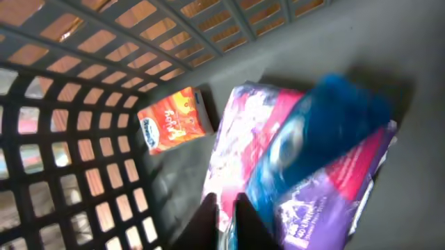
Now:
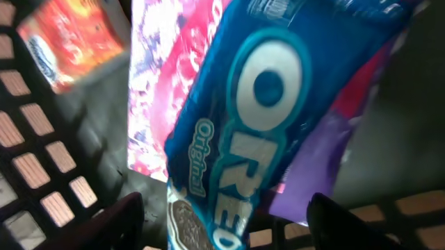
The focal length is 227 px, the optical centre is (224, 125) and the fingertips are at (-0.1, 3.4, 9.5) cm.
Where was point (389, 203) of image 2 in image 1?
out of view
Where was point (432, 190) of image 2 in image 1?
out of view
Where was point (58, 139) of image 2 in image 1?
[140, 186]
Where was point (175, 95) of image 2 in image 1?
[244, 175]
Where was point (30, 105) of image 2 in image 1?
[130, 160]
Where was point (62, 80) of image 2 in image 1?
[157, 147]
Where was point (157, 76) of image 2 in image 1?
[231, 160]
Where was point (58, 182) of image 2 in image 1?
[136, 218]
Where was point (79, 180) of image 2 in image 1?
[148, 219]
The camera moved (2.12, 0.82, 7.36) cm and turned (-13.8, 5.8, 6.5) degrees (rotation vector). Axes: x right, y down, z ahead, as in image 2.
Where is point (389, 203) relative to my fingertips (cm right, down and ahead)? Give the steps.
In image 1: out of view, so can't triangulate
Depth ≈ 14.2 cm
Right of the camera ≈ 10.5 cm
Down from the camera ≈ 5.0 cm
From the fingertips = (right, down, depth) − fingertips = (10.5, 5.0, 14.2) − (-0.1, 3.4, 9.5) = (10.6, 1.6, 4.7) cm
Between the fingers? no
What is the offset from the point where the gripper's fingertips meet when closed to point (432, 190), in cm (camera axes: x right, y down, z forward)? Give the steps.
In image 1: out of view, so can't triangulate
Depth ≈ 13.8 cm
Right of the camera ≈ 12.8 cm
Down from the camera ≈ 4.0 cm
From the fingertips = (right, down, depth) − fingertips = (12.8, 4.0, 13.8) − (-0.1, 3.4, 9.5) = (12.9, 0.6, 4.3) cm
Between the fingers? no
